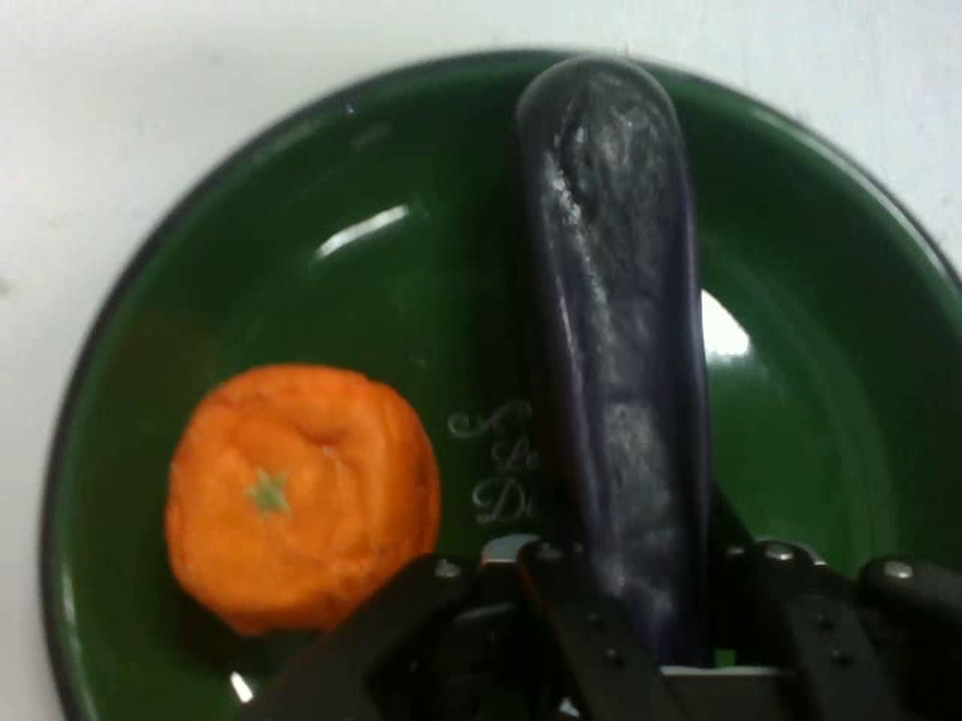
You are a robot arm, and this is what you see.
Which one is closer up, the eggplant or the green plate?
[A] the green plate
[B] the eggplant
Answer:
[B]
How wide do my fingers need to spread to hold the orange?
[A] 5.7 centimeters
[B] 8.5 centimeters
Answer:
[A]
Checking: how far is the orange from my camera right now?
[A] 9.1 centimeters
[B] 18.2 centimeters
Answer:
[B]
